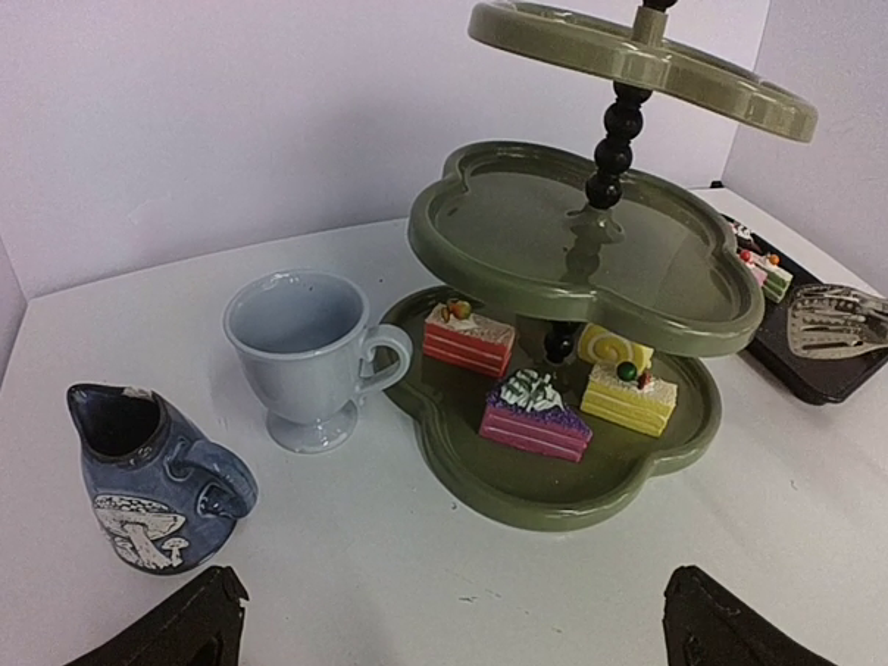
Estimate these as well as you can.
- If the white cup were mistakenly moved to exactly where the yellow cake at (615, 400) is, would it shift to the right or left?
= right
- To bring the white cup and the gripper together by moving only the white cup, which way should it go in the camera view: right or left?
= right
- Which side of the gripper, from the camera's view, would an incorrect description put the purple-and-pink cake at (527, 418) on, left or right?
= left
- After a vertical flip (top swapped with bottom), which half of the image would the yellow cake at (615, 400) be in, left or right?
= right
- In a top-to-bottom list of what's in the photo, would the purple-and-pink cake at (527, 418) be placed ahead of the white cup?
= no
